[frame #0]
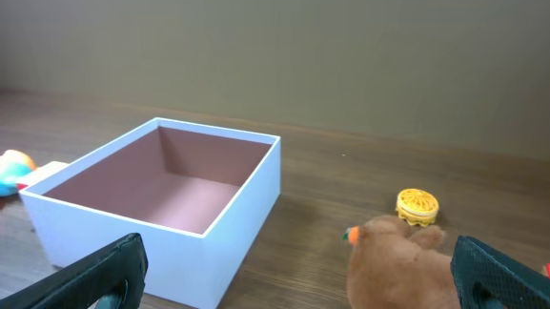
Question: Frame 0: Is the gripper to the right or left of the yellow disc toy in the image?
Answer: Left.

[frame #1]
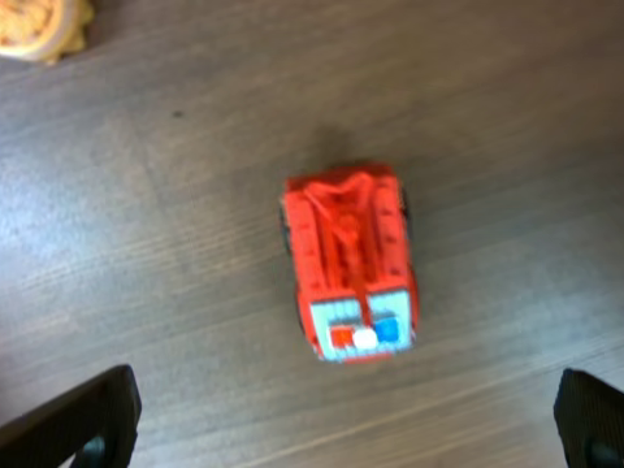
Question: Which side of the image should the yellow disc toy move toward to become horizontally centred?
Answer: Right.

